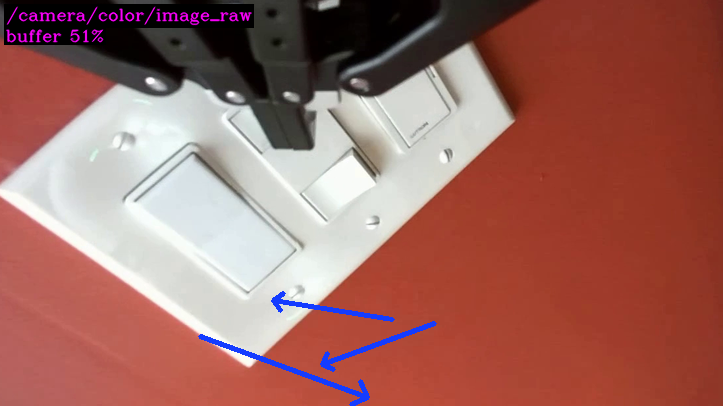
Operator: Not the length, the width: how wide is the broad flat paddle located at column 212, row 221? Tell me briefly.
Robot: 3.1 cm wide.
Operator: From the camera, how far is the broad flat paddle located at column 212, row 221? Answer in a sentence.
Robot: The depth is 18.6 cm.
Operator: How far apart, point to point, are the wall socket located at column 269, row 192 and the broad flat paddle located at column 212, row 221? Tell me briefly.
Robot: 2.4 cm or so.
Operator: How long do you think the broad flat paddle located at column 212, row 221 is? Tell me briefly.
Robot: around 6.2 cm
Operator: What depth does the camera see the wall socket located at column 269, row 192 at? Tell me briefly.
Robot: About 19.1 cm.
